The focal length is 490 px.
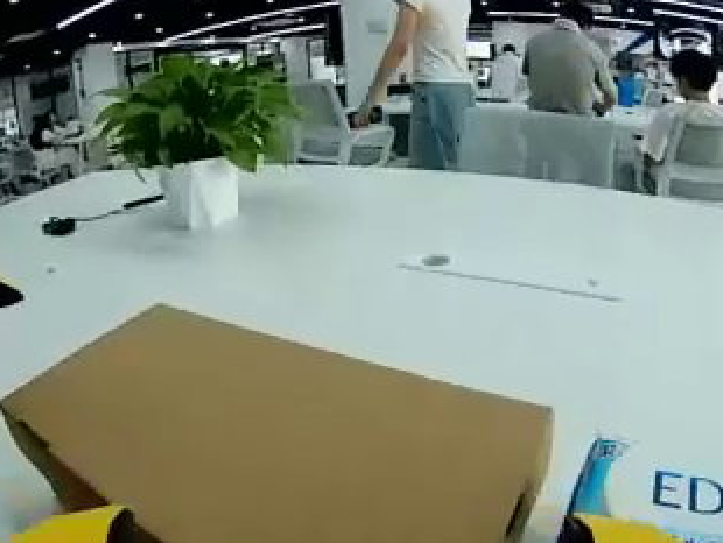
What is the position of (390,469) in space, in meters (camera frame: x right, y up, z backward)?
(0.013, -0.085, -0.199)

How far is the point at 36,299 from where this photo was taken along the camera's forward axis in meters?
0.625

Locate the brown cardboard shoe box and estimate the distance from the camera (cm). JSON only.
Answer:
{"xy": [271, 478], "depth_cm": 19.6}

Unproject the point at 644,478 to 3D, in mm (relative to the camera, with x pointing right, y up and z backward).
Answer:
(102, -71, -143)

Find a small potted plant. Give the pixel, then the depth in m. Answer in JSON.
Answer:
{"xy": [197, 129], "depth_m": 0.774}

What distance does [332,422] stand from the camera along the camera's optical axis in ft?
0.756

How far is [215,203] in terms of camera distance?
866mm

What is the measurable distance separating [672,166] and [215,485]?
8.418 feet

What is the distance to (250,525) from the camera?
0.565 ft

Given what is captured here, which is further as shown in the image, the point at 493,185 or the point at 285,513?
the point at 493,185

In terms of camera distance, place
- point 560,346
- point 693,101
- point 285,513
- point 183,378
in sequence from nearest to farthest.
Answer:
1. point 285,513
2. point 183,378
3. point 560,346
4. point 693,101

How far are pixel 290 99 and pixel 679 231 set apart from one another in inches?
29.36

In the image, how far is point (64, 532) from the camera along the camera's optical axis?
81mm

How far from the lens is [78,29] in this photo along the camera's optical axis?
17.946 feet

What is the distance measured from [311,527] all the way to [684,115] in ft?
8.356

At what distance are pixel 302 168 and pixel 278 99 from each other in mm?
525

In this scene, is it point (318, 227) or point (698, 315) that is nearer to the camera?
point (698, 315)

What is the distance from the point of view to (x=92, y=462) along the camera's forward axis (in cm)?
20.2

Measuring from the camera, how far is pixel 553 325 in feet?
1.606
